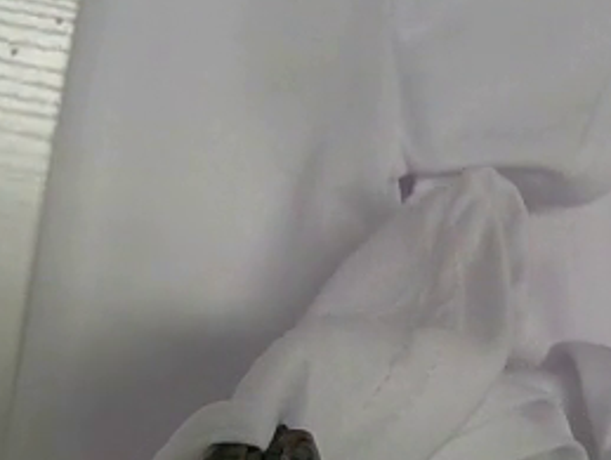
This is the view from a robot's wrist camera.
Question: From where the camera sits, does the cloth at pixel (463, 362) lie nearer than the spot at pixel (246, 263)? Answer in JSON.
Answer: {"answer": true}

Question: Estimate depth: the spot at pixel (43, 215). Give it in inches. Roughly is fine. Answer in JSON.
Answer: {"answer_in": 10}

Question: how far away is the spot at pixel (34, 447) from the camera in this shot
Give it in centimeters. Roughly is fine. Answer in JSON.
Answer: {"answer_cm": 25}

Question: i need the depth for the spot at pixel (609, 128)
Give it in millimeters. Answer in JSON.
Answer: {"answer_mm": 295}

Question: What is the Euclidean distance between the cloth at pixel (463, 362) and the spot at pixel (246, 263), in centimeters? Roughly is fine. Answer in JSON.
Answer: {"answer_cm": 9}

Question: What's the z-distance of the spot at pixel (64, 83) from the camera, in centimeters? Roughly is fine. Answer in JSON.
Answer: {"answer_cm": 25}

